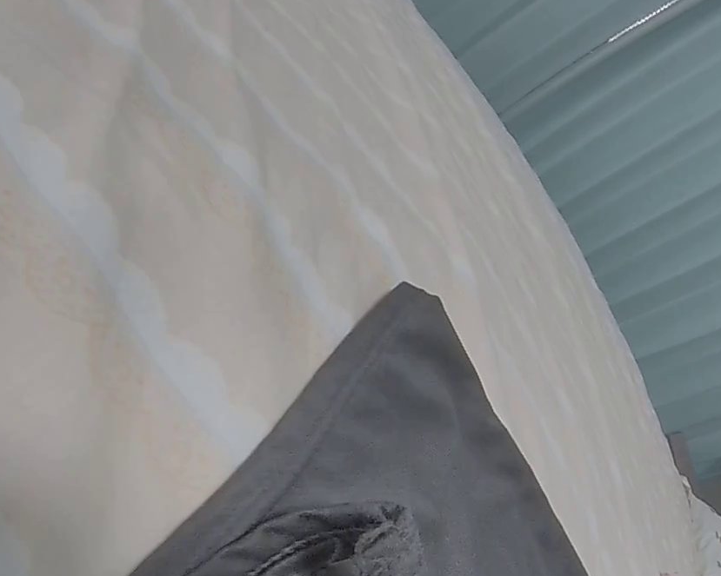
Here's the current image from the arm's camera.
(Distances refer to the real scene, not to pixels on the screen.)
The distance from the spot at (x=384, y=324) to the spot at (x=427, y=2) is 59 inches.
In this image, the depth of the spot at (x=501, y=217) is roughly 21 inches.
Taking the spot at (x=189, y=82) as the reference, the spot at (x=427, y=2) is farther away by 46 inches.
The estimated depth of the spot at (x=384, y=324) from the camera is 8 inches.
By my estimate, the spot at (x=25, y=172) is 5 inches from the camera.
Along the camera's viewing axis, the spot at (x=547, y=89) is 53 inches out.
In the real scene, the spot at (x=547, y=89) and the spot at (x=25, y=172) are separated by 59 inches, point to point.
